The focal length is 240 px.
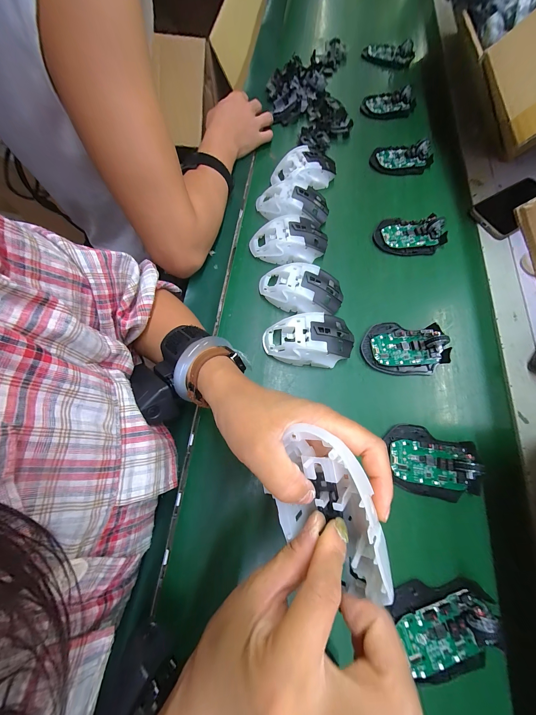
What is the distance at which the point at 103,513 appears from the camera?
0.16 m

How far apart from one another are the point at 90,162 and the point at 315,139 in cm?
38.3

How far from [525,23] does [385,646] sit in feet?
2.24

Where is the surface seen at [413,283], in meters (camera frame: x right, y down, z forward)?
(0.222, -0.114, 0.373)

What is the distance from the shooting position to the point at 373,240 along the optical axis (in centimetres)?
39.6

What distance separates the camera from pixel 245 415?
0.16m

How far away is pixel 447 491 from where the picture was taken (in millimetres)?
276

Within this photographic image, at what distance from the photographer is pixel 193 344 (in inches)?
8.60

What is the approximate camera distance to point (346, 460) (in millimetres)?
135

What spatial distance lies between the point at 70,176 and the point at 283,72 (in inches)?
18.43

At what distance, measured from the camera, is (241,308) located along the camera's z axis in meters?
0.34

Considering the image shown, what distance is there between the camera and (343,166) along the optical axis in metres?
0.44

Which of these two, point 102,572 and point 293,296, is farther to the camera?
point 293,296

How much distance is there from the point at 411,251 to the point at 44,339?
461 millimetres

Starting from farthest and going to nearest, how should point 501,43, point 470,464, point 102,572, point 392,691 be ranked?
point 501,43 → point 470,464 → point 102,572 → point 392,691

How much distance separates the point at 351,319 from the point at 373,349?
0.05m

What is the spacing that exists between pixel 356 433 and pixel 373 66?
0.83m

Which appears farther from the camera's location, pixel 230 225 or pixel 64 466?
pixel 230 225

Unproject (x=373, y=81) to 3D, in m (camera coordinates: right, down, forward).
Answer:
(0.241, -0.629, 0.556)

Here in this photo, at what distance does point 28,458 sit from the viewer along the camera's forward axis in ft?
0.45

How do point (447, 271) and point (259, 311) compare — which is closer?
point (259, 311)

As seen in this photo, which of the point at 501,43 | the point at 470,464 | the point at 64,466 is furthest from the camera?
the point at 501,43

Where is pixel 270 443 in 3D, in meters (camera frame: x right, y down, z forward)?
(0.001, 0.052, 0.148)
